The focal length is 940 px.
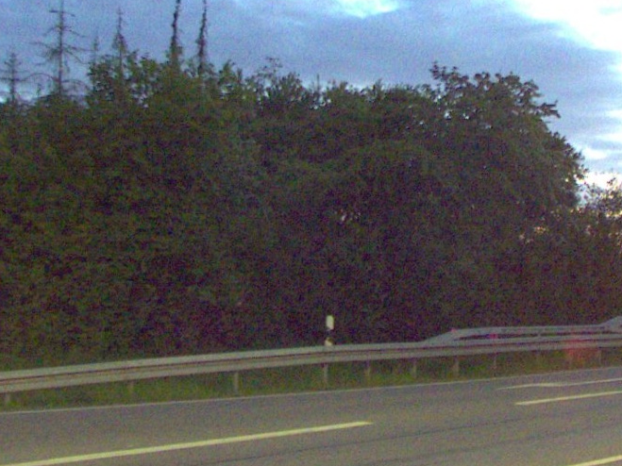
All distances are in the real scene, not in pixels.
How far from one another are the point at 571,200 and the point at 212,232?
1317 centimetres

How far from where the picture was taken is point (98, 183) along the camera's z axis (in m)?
19.2

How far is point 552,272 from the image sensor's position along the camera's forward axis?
28.0m

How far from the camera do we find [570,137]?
1224 inches

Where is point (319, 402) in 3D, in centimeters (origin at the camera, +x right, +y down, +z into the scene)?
(13, 242, 1376)

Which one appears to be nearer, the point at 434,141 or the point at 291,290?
the point at 291,290

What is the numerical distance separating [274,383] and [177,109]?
5.67m

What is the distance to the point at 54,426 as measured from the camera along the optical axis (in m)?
11.1

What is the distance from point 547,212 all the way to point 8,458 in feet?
70.7

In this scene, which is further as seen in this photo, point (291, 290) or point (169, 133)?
point (291, 290)

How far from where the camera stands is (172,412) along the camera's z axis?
41.2ft

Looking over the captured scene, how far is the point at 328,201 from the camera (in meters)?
23.7

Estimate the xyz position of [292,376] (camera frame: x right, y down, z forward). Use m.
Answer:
(-0.39, 2.93, 19.65)

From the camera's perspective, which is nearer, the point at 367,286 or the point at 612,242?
the point at 367,286

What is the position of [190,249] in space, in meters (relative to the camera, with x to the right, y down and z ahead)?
(-2.63, 0.36, 20.41)

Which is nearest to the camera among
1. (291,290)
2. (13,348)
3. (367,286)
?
(13,348)

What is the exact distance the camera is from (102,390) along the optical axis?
14.9m

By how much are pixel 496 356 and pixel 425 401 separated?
415 inches

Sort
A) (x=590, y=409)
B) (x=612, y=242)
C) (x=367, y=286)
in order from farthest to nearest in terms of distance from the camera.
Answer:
(x=612, y=242) > (x=367, y=286) > (x=590, y=409)

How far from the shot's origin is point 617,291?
30.0 meters

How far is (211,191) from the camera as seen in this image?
21669 millimetres

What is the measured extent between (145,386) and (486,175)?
13.6 meters

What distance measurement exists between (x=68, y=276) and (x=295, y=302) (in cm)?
530
